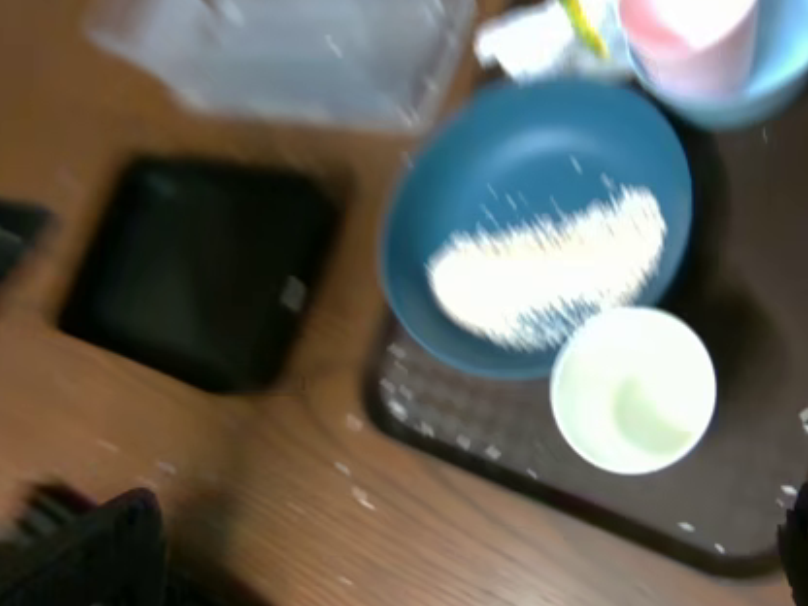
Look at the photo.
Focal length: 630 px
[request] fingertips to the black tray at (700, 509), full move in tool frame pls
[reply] right by 0.128 m; down by 0.170 m; forward by 0.197 m
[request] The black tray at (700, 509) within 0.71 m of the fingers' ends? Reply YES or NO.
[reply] YES
